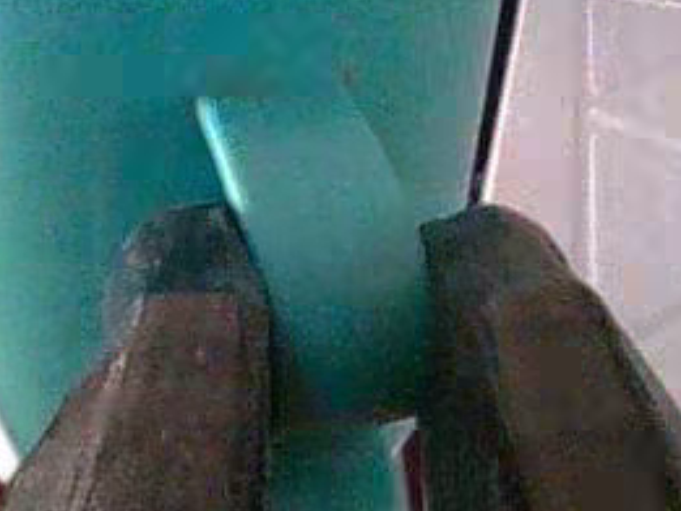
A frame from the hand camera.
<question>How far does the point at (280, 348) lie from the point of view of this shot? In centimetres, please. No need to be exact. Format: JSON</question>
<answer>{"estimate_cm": 8}</answer>
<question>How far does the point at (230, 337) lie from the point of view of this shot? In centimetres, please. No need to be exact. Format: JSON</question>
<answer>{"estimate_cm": 8}</answer>
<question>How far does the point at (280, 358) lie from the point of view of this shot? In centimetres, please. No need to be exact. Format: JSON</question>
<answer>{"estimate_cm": 8}</answer>
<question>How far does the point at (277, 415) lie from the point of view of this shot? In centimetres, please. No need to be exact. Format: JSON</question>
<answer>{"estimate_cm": 9}</answer>
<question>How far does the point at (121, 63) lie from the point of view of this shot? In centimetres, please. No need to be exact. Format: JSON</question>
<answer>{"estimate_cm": 10}</answer>
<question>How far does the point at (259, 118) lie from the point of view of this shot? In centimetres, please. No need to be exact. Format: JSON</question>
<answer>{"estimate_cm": 10}</answer>
